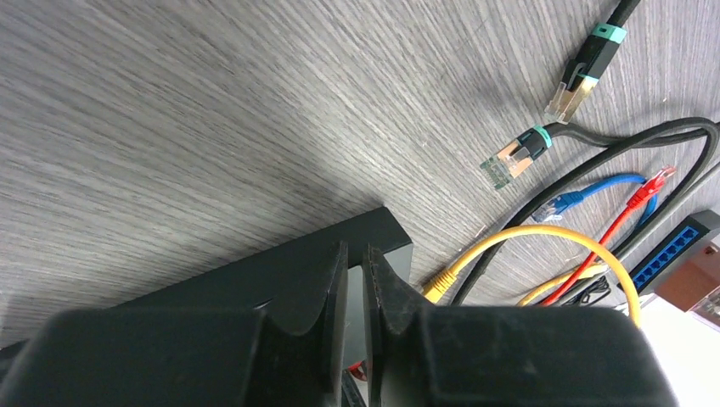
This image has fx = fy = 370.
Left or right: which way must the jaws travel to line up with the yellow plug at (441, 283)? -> Right.
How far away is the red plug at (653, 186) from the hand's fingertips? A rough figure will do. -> 28 cm.
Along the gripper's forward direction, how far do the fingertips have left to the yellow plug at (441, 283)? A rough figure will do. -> 3 cm.
